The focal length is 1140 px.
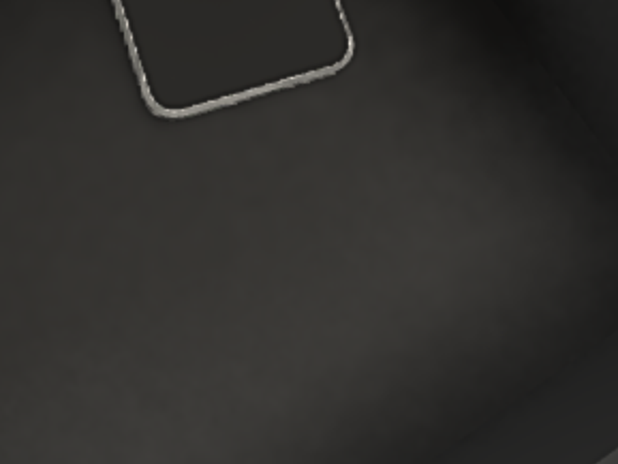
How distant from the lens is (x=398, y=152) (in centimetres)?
39.1

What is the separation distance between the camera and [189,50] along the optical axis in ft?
1.218

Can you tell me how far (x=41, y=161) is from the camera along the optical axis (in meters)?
0.365

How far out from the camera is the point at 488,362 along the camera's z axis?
38.9cm

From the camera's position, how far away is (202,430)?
0.367 meters

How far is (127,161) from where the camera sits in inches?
14.62
